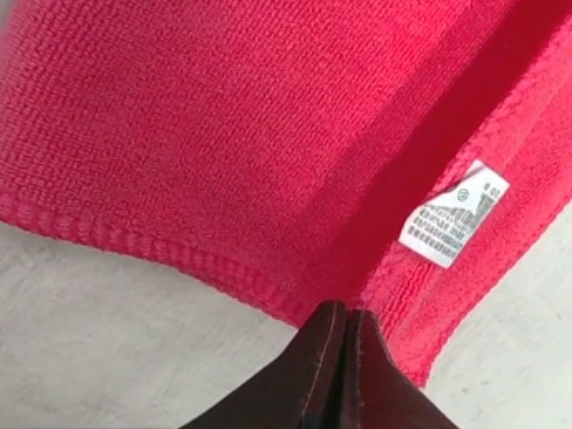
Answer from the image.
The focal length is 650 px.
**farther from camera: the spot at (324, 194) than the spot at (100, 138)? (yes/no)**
yes

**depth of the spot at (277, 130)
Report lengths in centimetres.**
about 15.0 cm

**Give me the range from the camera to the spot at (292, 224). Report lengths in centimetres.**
about 16.2 cm

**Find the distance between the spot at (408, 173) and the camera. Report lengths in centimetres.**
about 15.8 cm

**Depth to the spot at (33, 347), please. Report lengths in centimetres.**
about 16.6 cm

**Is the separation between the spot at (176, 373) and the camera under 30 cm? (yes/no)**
yes

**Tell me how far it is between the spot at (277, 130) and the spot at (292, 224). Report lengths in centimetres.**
about 2.5 cm

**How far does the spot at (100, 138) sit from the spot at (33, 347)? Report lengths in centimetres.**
about 6.1 cm

